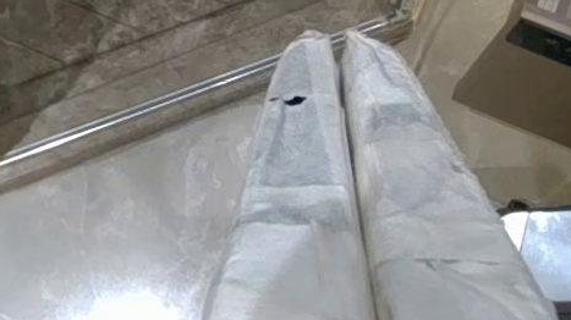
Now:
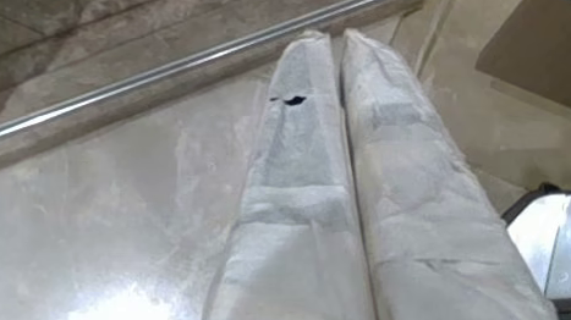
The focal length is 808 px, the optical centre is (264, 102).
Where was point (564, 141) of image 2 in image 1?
[534, 160]
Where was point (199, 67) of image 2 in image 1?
[206, 93]
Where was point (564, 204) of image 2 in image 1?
[527, 220]
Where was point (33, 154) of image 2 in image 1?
[55, 172]
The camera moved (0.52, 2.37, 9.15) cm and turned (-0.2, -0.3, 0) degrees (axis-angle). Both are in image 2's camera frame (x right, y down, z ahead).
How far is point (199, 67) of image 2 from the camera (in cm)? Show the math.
Match in image 1: (206, 93)
Lens distortion: small
With the camera's turn undone = (206, 93) rotated by (0.2, 0.3, 0) degrees = (210, 90)
Parallax in y = 90 − 67 = 23 px
Pixels from centre = 90 − 102 = -12 px
Depth = (focal length × move down − pixels from centre × move ahead) ÷ parallax = (808 × 2.37 − (-12) × 9.15) ÷ 23 = (1914.96 − (-109.8)) ÷ 23 = 2024.76 ÷ 23 = 88.0 cm
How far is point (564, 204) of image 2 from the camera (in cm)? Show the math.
Match in image 1: (527, 220)
Lens distortion: small
With the camera's turn undone = (527, 220) rotated by (0.2, 0.3, 0) degrees = (532, 217)
Parallax in x = 532 − 564 = -32 px
Pixels from centre = 532 − 264 = 268 px
Depth = (focal length × move right − pixels from centre × move ahead) ÷ parallax = (808 × 0.52 − 268 × 9.15) ÷ (-32) = (420.16 − 2452.2) ÷ (-32) = -2032.04 ÷ (-32) = 63.5 cm
